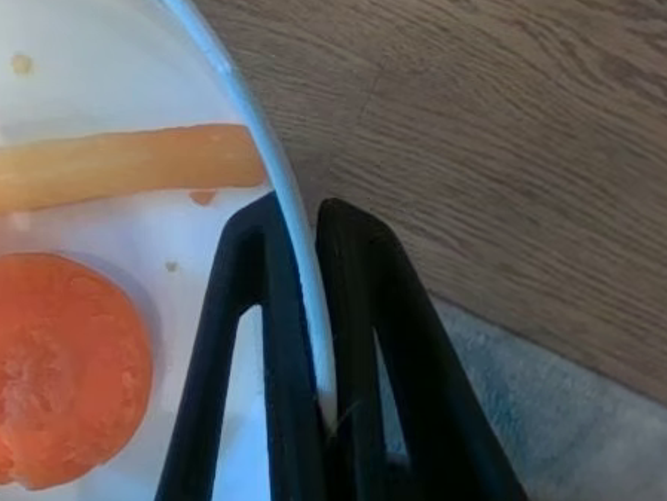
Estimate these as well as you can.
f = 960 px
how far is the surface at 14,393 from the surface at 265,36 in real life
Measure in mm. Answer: 604mm
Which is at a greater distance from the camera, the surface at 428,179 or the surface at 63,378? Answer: the surface at 428,179
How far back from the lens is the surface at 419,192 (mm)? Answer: 748mm
